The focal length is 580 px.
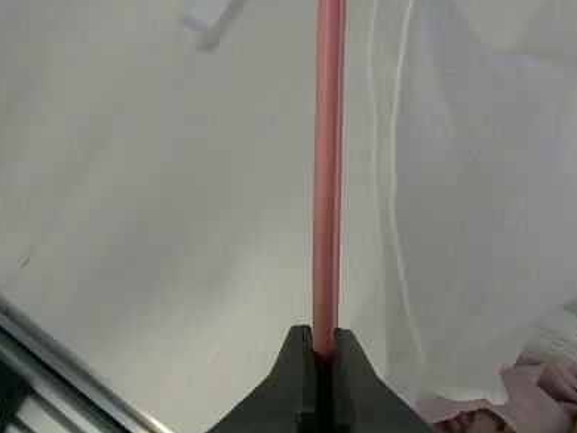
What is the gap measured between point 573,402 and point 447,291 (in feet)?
0.423

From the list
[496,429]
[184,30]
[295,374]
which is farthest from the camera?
[184,30]

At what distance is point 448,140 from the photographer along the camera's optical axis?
49.3 cm

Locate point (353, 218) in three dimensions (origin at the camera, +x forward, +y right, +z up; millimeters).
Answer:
(502, 57, -2)

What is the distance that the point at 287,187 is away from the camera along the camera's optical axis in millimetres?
524

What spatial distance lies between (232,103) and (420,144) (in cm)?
17.9

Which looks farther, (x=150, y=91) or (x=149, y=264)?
(x=150, y=91)

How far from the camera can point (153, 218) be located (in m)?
0.549

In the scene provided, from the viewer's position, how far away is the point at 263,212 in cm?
52.4

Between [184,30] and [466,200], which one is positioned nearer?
[466,200]

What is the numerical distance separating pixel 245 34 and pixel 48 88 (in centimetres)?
20.7

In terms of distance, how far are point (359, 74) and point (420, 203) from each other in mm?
132

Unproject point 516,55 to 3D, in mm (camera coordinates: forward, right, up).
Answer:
(498, 197, 139)

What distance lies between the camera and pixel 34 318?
559 mm

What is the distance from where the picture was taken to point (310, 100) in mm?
535

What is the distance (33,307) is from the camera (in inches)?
22.09

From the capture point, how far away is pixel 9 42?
62.7cm

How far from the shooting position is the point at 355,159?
1.684 ft

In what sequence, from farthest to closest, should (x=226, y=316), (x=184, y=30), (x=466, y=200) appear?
(x=184, y=30)
(x=226, y=316)
(x=466, y=200)

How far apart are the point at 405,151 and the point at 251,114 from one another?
0.147 metres

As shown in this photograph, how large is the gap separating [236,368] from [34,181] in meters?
0.274

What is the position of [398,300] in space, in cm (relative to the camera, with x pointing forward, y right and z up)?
(47.5, 9.2, -7.0)
